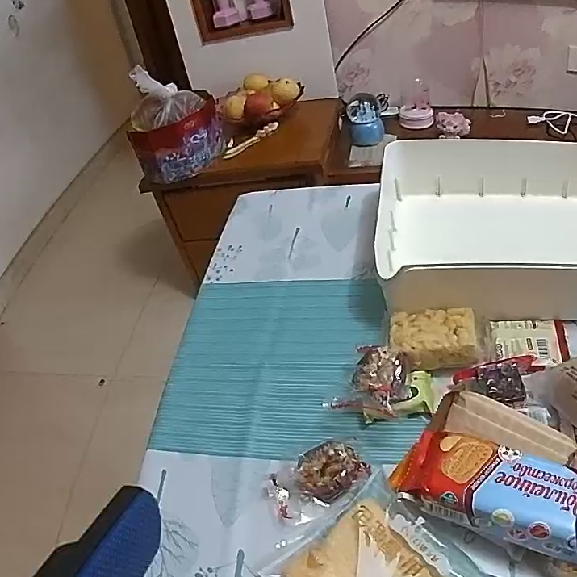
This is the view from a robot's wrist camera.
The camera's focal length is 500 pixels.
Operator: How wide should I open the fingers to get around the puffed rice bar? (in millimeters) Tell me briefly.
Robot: 56 millimeters
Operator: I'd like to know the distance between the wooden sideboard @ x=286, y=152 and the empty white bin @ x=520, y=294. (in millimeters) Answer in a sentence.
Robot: That's roughly 868 millimeters.
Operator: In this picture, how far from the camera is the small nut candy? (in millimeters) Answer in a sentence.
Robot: I'd say 394 millimeters.
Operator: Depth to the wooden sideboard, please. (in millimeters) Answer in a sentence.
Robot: It's roughly 1129 millimeters from the lens.
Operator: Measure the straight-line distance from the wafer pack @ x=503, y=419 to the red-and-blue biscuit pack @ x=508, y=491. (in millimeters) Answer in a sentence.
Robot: My estimate is 81 millimeters.
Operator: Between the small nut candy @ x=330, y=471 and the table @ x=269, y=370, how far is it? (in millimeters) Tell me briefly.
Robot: About 139 millimeters, straight-line.
